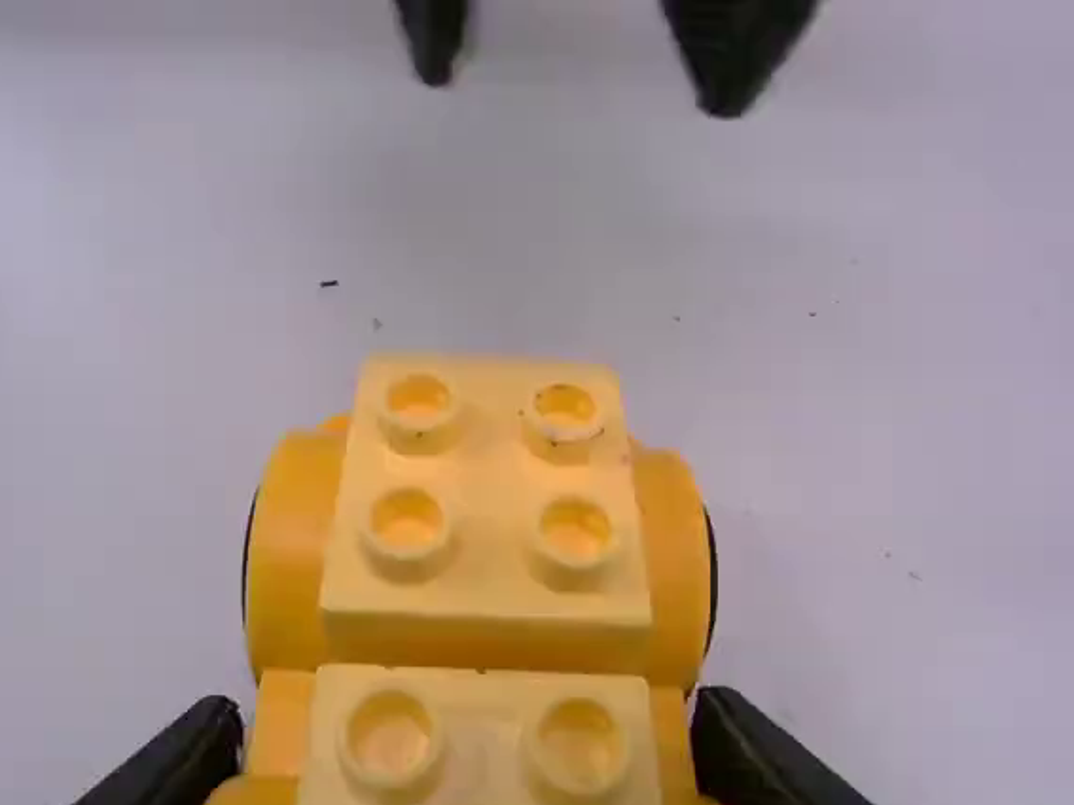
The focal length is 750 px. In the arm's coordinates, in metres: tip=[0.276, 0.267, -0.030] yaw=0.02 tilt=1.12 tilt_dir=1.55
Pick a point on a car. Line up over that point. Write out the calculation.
Car: pixel (489, 588)
Spot straight below the gripper: (475, 735)
Offset right in the image ≈ -0.001 m
Offset up in the image ≈ 0.004 m
Image right, in the arm's axes = (cos(yaw), sin(yaw)) = (cos(0.02), sin(0.02)) = (1.000, 0.020)
Image up, in the arm's axes = (-sin(yaw), cos(yaw)) = (-0.020, 1.000)
Move = offset right * image right + offset up * image up = -0.001 * (1.000, 0.020) + 0.004 * (-0.020, 1.000) = (-0.001, 0.004) m
Goal = tip + move = (0.276, 0.267) + (-0.001, 0.004) = (0.275, 0.271) m
Length of the move = sqrt((-0.001)^2 + 0.004^2) = 0.004 m
Lined up to begin with (within 0.02 m)? 0.004 < 0.02, so yes
